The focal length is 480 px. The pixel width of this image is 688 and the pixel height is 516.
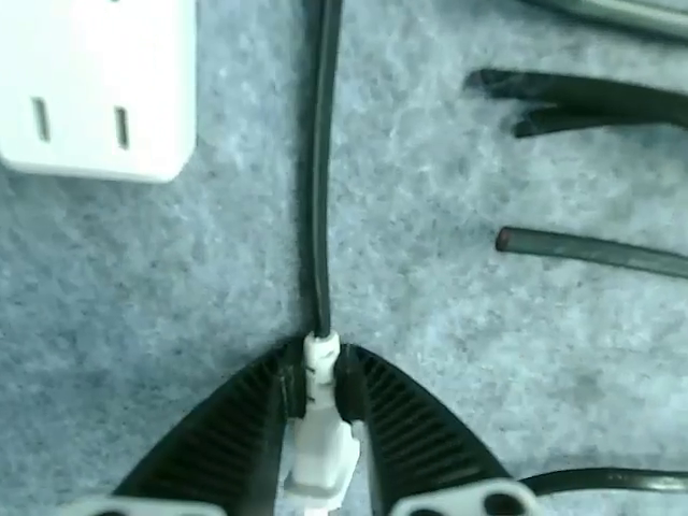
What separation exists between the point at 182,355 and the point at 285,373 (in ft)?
0.099

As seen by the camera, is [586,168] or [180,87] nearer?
[180,87]

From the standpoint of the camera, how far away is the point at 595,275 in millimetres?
110

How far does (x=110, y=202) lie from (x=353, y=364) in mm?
63

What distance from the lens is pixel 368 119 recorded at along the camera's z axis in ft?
0.313

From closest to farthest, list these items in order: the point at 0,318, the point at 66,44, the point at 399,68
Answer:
the point at 66,44, the point at 399,68, the point at 0,318

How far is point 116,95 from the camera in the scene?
0.075 meters

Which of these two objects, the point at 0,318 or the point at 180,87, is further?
the point at 0,318

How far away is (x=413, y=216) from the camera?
0.104 m

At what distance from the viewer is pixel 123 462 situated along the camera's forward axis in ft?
0.439

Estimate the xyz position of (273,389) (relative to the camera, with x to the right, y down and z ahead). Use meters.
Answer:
(-0.017, 0.027, 0.102)

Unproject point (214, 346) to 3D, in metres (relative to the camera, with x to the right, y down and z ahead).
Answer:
(-0.034, 0.021, 0.118)

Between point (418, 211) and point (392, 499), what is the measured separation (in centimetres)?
5.6

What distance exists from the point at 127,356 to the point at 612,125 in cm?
11.8

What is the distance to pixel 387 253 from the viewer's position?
0.108 meters

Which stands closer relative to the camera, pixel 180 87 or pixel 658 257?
pixel 180 87

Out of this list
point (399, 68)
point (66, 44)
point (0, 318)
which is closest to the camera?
point (66, 44)

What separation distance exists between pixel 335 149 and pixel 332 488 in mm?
83

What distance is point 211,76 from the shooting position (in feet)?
0.302

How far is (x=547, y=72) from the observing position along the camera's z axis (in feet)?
0.301

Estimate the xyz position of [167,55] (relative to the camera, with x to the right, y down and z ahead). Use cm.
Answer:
(-2.9, -3.1, 7.4)

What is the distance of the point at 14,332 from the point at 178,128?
2.92 inches

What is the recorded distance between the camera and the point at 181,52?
0.078m
